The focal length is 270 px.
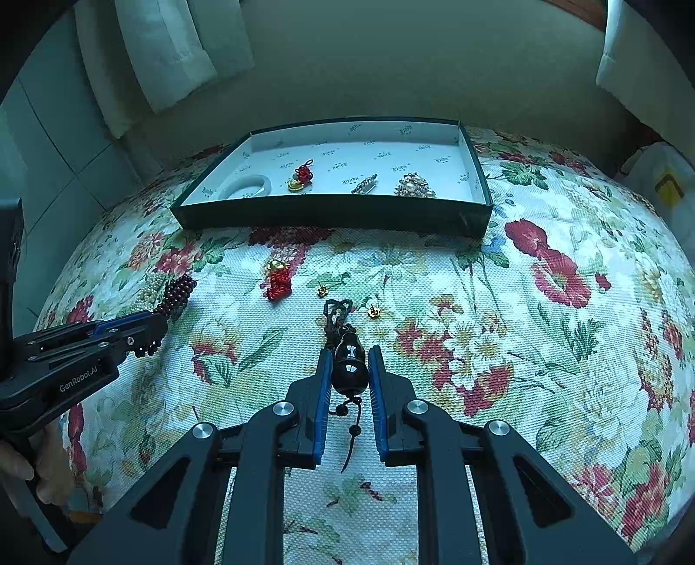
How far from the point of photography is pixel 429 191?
0.231 meters

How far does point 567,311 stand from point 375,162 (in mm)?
260

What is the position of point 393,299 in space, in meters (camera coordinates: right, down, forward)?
(0.029, 0.006, 0.180)

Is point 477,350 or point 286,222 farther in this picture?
point 286,222

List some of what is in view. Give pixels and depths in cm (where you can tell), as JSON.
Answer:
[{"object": "floral desk", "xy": [521, 347], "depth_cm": 14.4}, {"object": "plain pale wall", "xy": [391, 65], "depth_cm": 38.7}, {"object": "white cloth", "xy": [165, 52]}, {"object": "pale bag", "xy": [664, 183]}, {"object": "black gourd pendant", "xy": [349, 363], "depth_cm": 11.2}]

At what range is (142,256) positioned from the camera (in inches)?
10.38

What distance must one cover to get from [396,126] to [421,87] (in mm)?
227

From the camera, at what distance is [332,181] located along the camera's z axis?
0.278 metres

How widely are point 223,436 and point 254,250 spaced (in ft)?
0.611

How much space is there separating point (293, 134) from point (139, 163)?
642mm

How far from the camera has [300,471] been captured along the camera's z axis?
12.1cm

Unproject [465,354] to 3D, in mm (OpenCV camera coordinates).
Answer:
(71, 39, 149)

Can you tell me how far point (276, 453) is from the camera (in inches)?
2.38

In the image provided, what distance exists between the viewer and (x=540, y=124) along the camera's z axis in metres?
0.396

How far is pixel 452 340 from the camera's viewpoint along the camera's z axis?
0.513 ft

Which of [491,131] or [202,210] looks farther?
[491,131]

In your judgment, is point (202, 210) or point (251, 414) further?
point (202, 210)

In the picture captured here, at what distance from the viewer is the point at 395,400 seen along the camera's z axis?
84 millimetres
